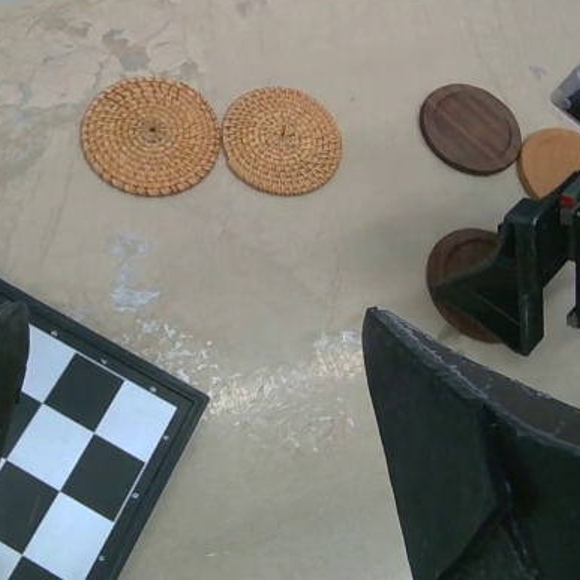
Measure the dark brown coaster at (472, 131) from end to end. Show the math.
Physical span ~ 8.9 cm
Opposite edges: (425, 100), (514, 159)
Span in the image = sqrt((514 - 425)**2 + (159 - 100)**2) = 107 px
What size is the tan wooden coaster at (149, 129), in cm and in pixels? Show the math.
Physical span ~ 10.5 cm
Opposite edges: (81, 137), (219, 137)
Span in the image = 219 - 81 = 138 px
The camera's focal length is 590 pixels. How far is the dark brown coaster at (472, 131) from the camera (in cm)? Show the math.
Depth = focal length * physical span / span in the image = 590 * 8.9 / 107 = 49.1 cm
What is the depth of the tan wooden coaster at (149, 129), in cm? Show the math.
Depth = focal length * physical span / span in the image = 590 * 10.5 / 138 = 44.9 cm
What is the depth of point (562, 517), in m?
0.06
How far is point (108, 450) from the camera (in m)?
0.34
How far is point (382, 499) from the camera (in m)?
0.37
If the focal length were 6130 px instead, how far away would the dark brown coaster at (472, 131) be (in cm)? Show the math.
Depth = focal length * physical span / span in the image = 6130 * 8.9 / 107 = 509.9 cm
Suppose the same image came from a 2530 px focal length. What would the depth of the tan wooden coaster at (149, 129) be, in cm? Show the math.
Depth = focal length * physical span / span in the image = 2530 * 10.5 / 138 = 192.5 cm
